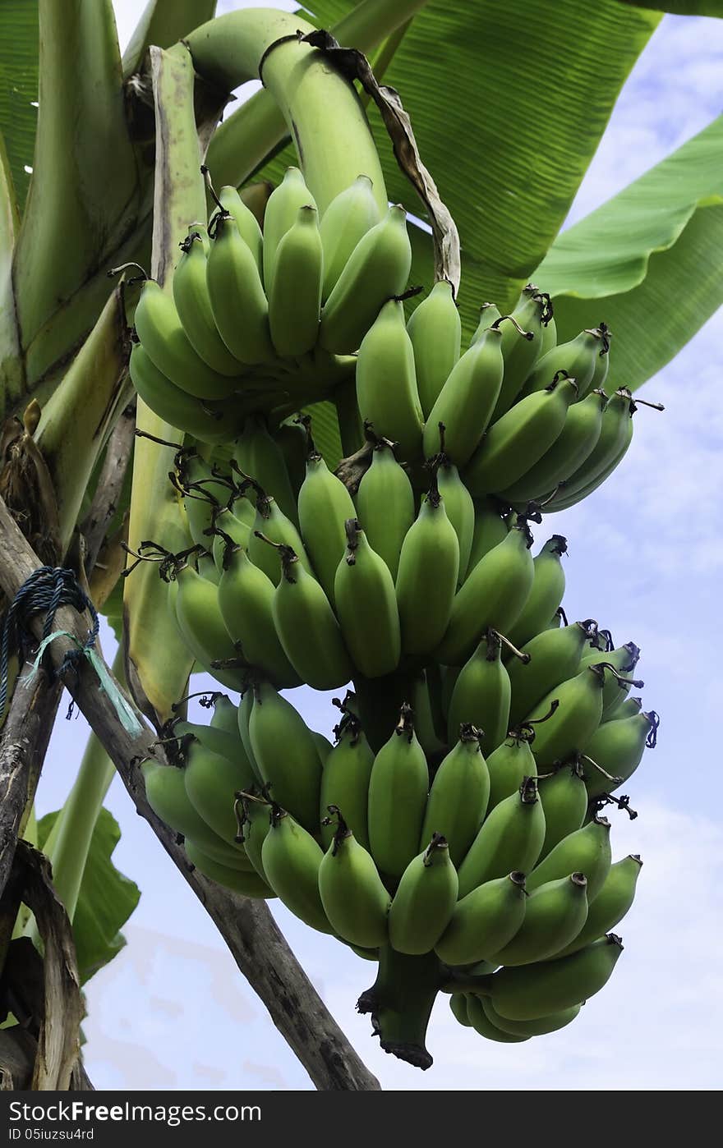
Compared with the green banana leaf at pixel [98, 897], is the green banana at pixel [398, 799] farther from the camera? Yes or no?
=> No.
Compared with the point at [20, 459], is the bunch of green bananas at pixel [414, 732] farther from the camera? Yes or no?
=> No.
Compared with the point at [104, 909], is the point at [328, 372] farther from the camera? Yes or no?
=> No.
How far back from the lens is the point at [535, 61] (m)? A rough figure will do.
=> 2.2 m.
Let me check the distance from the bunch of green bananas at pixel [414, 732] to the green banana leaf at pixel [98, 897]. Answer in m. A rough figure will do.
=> 1.3 m.
